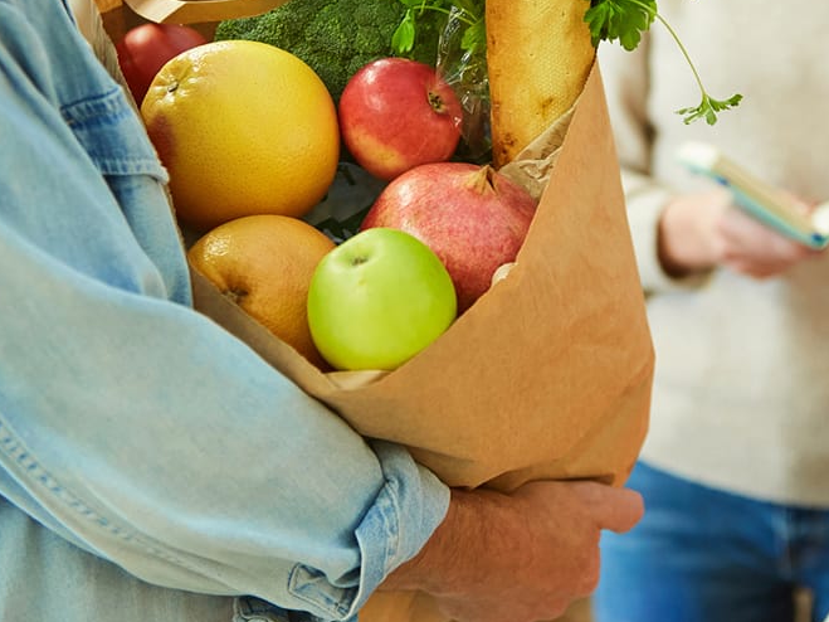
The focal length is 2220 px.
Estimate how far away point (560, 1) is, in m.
1.253
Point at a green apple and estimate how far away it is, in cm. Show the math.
Position in the image: (378, 300)
Edge pixels: (312, 340), (439, 262)
Apparent span = sqrt((439 - 312)**2 + (340 - 262)**2) = 149 px
Actual span ~ 7.9 cm
Depth = focal length * actual span / apparent span = 2220 * 7.9 / 149 = 117.7 cm
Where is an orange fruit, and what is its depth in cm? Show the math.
Position in the image: (242, 132)
Edge pixels: (151, 86), (332, 179)
Apparent span = sqrt((332 - 151)**2 + (179 - 86)**2) = 203 px
Actual span ~ 11.4 cm
Depth = focal length * actual span / apparent span = 2220 * 11.4 / 203 = 124.7 cm
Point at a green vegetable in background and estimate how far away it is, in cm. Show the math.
Position in the image: (333, 19)
Edge pixels: (222, 23), (438, 34)
Apparent span = sqrt((438 - 222)**2 + (34 - 23)**2) = 216 px
Actual span ~ 12.7 cm
Depth = focal length * actual span / apparent span = 2220 * 12.7 / 216 = 130.5 cm
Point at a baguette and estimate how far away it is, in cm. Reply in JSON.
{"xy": [535, 38], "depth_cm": 125.5}
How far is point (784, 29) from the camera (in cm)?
207.7
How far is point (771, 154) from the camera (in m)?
2.075
